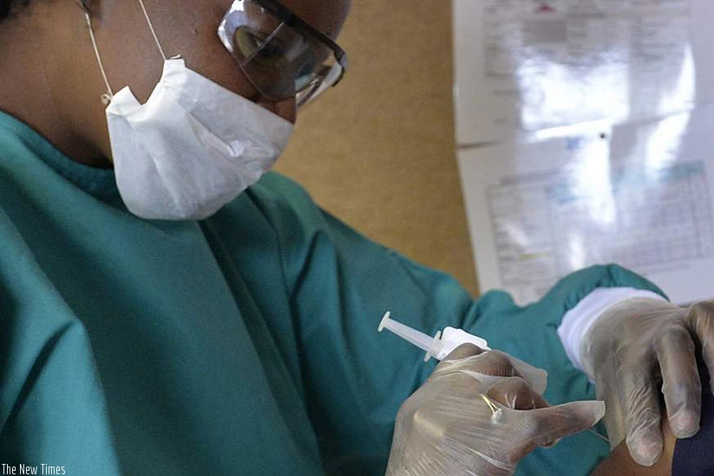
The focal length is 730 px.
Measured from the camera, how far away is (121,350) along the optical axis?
750mm

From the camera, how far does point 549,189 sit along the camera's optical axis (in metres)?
1.34

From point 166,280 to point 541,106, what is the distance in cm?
80

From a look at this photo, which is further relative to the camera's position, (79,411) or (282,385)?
(282,385)

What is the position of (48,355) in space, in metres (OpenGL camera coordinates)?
(-0.26, -0.10, -0.62)

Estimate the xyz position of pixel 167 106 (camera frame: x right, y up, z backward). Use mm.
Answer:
(-188, 131, -728)

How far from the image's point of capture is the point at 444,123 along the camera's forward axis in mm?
1359

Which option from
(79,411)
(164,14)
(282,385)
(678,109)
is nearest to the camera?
(79,411)

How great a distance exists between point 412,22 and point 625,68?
0.39 metres

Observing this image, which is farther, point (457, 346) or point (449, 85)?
point (449, 85)

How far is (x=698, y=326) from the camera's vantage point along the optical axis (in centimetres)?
72

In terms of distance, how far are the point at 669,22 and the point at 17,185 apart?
110cm

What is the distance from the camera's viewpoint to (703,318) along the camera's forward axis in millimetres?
722

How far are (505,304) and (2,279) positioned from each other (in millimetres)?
652

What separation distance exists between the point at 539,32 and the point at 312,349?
0.72 meters

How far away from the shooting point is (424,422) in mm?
624

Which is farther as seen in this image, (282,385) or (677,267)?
(677,267)

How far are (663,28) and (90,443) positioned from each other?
1157 mm

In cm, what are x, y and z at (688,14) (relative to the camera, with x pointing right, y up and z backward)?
(58, 39, -128)

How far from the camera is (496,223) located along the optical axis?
4.43ft

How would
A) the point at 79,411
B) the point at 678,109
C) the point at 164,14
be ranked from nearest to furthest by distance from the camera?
1. the point at 79,411
2. the point at 164,14
3. the point at 678,109

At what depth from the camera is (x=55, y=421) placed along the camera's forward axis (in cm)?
60

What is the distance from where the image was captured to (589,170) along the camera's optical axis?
1332 millimetres
